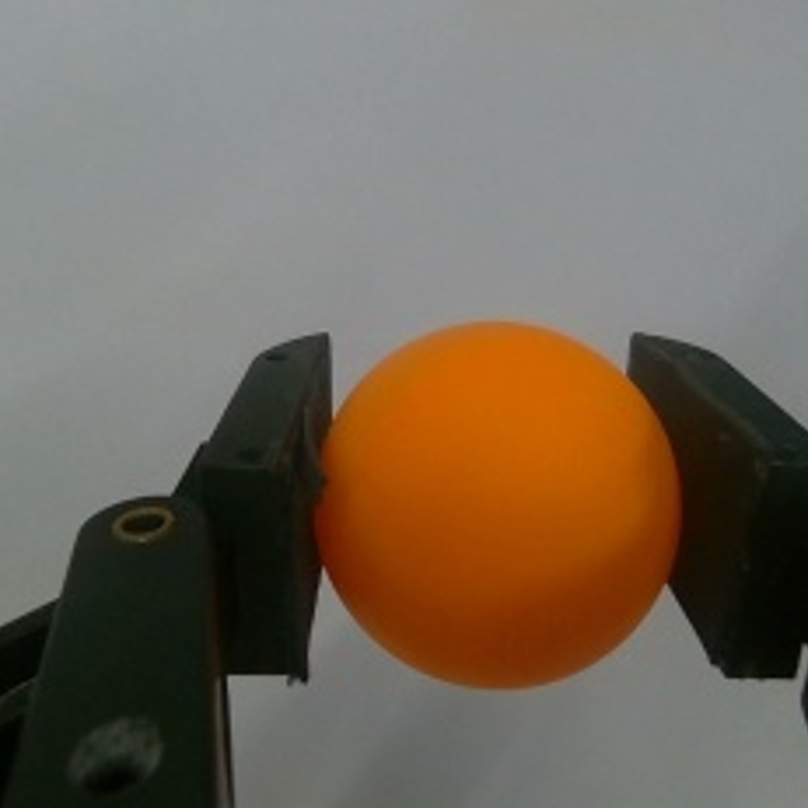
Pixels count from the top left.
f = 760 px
To grasp the orange ball, what opening width is needed in cm? Format: JSON
Answer:
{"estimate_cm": 4.1}
Please report the distance between the lens and the orange ball. Give it in cm. Format: JSON
Answer:
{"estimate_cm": 8.0}
